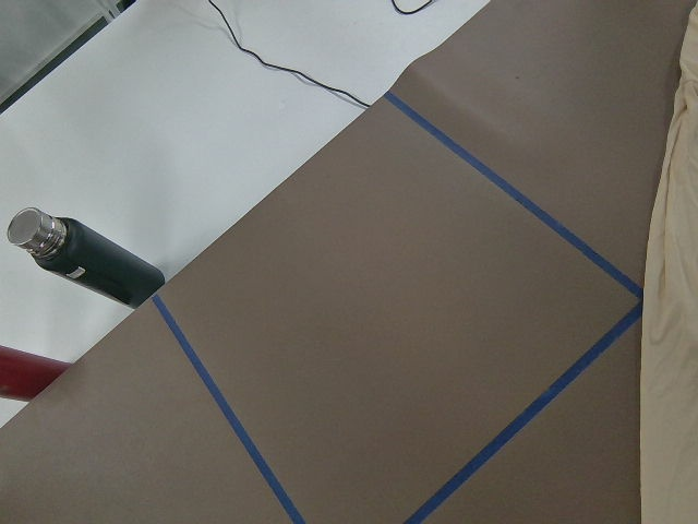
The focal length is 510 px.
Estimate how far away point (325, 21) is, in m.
0.90
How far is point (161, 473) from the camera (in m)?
0.56
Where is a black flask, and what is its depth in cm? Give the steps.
Pixel: (63, 246)
Endpoints: (73, 280), (96, 233)
Apparent size = √((96 − 73)² + (280 − 233)²) = 52 px
Actual size ≈ 6.5 cm
Distance from the camera = focal length × actual size ÷ apparent size = 510 × 6.5 ÷ 52 = 63.8 cm
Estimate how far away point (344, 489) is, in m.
0.51
